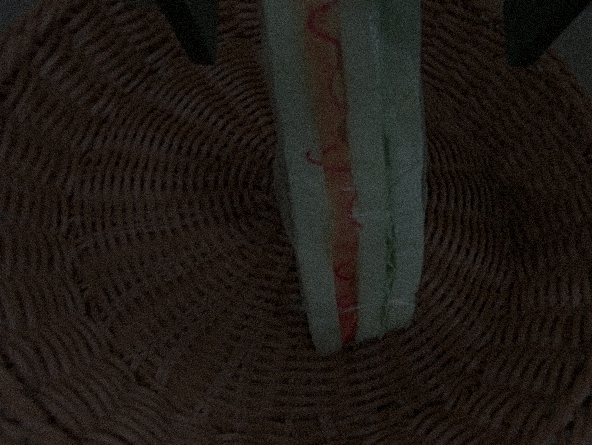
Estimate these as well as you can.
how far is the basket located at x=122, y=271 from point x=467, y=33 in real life About 218 mm
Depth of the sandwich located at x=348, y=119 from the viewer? About 160 mm
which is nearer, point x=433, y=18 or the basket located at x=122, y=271 The basket located at x=122, y=271
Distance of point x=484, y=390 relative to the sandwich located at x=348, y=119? About 131 mm
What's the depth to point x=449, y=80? About 277 mm
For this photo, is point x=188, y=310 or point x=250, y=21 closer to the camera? Point x=188, y=310
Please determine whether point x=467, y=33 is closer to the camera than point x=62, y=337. No
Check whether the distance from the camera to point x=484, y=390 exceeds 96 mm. Yes
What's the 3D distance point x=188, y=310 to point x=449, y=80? About 190 mm
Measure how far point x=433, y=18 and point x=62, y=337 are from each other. About 244 mm
